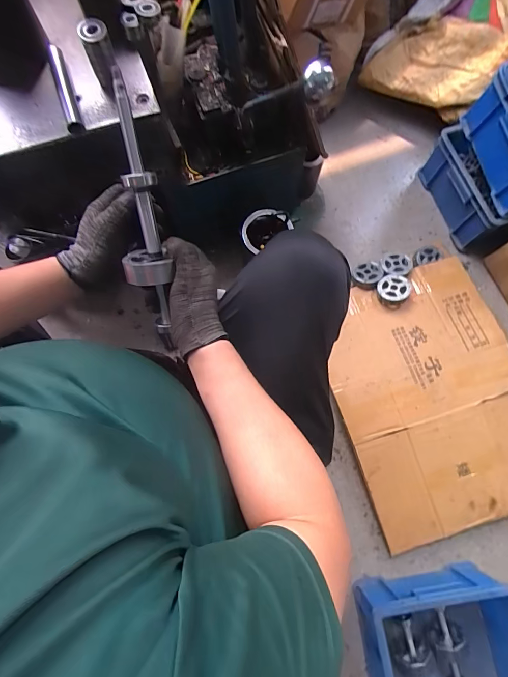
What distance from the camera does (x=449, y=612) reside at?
2.546ft

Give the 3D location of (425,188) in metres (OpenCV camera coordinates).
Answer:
(0.513, -0.449, 1.046)

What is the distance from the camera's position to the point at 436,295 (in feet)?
2.98

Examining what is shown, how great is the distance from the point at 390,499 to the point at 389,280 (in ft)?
1.73

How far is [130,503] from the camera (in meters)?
0.20

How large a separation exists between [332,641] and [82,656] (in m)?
0.19

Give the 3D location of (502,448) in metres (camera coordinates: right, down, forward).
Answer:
(0.583, 0.257, 0.821)

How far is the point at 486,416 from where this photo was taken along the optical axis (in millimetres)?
823

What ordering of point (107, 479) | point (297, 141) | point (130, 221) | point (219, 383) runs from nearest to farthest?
1. point (107, 479)
2. point (219, 383)
3. point (130, 221)
4. point (297, 141)

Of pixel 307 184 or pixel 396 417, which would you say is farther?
pixel 307 184

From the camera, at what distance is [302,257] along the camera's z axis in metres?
0.46

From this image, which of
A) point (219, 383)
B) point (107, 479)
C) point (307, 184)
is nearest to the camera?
point (107, 479)

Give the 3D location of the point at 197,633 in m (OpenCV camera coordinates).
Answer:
(-0.026, 0.137, 0.163)

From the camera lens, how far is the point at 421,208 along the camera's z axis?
1036 millimetres

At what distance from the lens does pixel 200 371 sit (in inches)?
15.47

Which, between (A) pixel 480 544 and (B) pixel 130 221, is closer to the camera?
(B) pixel 130 221

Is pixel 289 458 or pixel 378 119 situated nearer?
pixel 289 458

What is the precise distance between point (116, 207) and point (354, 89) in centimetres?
96.8

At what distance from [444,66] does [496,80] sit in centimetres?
31.6

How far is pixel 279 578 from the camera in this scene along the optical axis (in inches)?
9.13

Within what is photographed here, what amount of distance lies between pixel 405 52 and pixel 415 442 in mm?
1115

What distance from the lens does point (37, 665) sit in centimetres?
13.4

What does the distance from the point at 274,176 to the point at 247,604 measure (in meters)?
0.84
